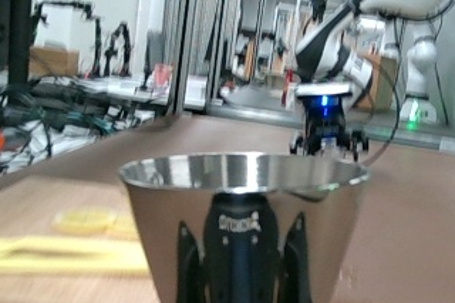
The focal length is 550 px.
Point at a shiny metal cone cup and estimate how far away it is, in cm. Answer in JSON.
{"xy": [236, 214], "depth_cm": 9.5}
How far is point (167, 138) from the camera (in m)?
1.193
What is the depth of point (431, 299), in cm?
50.3
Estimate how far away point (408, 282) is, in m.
0.540
